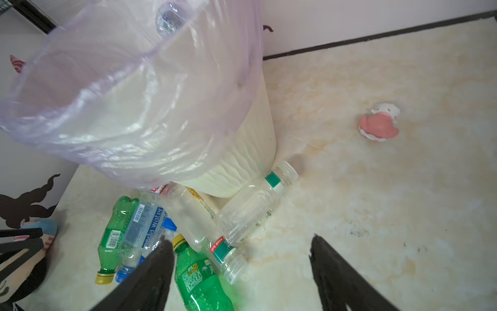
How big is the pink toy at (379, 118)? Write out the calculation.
True size ~ 6.5 cm
Edge pixels: (378, 140), (380, 104)
Size in pixels = sqrt((380 - 378)**2 + (140 - 104)**2) = 36 px
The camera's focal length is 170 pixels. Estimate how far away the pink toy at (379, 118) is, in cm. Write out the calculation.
Distance = focal length * true size / size in pixels = 170 * 6.5 / 36 = 30.7 cm
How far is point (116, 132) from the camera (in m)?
0.122
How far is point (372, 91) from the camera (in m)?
0.367
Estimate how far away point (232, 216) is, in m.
0.304
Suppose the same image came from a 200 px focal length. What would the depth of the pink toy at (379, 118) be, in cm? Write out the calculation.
Distance = focal length * true size / size in pixels = 200 * 6.5 / 36 = 36.1 cm
